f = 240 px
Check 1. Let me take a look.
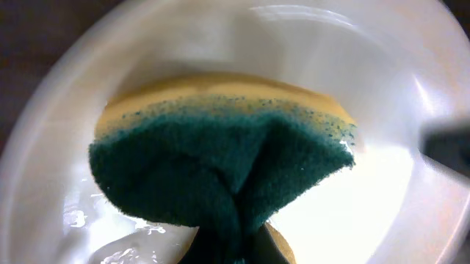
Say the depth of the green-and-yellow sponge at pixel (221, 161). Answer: Somewhere near 85 mm.
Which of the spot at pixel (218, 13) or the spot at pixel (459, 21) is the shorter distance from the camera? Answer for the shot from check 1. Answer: The spot at pixel (218, 13) sits closer.
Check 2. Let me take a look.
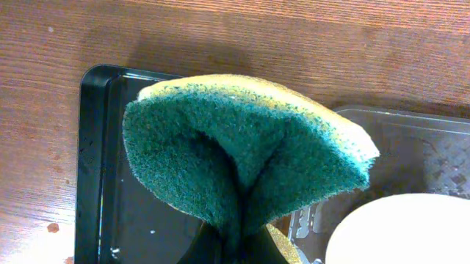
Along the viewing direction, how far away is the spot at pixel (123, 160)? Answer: The depth is 280 mm.
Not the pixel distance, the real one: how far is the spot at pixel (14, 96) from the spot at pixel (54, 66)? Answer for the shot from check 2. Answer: The distance is about 64 mm.
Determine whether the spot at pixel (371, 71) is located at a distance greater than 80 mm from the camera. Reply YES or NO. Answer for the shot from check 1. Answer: YES.
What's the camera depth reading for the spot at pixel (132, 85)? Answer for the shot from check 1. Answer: It's roughly 82 mm from the lens.
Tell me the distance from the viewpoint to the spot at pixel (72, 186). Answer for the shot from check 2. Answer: The spot at pixel (72, 186) sits about 291 mm away.
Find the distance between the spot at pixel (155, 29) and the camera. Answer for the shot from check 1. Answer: Around 76 mm.
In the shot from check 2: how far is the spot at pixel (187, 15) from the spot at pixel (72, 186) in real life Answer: It's about 246 mm.
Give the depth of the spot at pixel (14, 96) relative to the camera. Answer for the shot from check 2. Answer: Roughly 280 mm.
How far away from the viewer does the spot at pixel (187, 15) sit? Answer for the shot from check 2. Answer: Somewhere near 253 mm.
